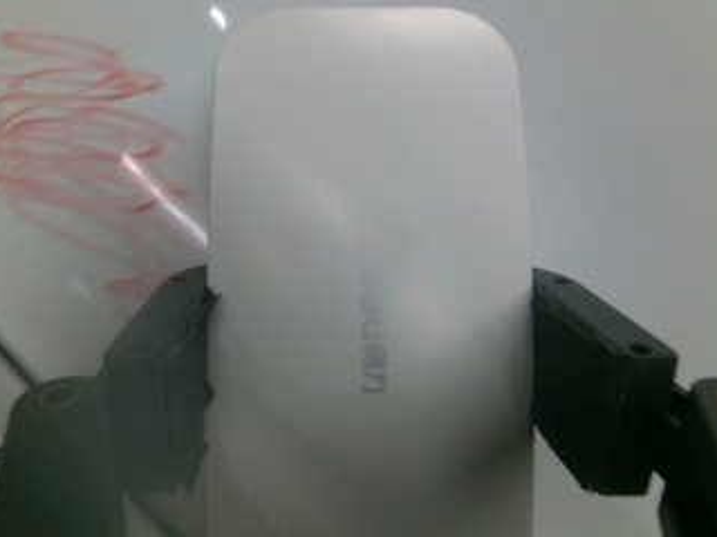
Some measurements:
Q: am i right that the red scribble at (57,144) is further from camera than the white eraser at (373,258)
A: yes
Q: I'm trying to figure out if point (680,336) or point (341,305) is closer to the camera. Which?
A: point (341,305)
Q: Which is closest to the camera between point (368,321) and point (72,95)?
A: point (368,321)
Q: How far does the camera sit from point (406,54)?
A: 0.09 metres
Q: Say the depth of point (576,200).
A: 0.13 metres
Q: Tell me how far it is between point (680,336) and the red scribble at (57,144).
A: 0.16 metres
